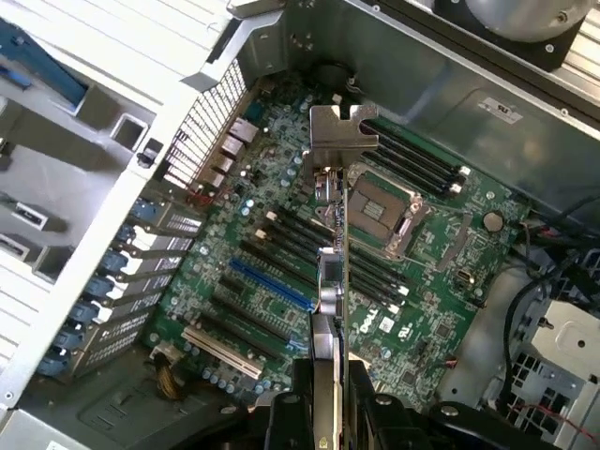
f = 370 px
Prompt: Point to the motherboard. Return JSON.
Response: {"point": [282, 187]}

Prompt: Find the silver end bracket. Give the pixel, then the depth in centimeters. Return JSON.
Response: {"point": [342, 136], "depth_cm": 12.8}

